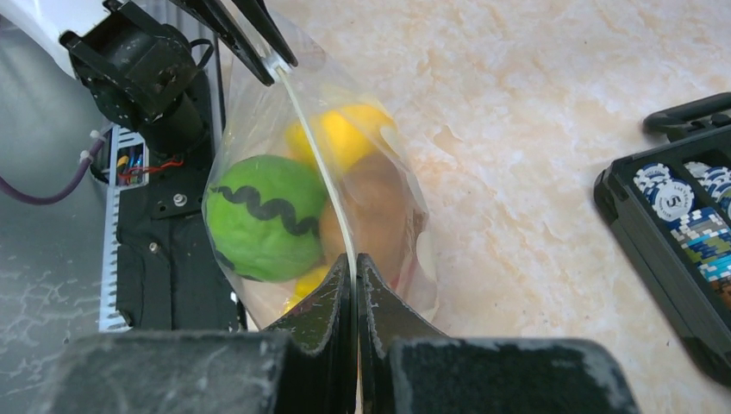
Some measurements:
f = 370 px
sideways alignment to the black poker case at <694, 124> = right by 33.5cm
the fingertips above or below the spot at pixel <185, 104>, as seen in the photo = below
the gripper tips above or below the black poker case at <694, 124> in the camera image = below
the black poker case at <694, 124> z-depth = 37.0cm
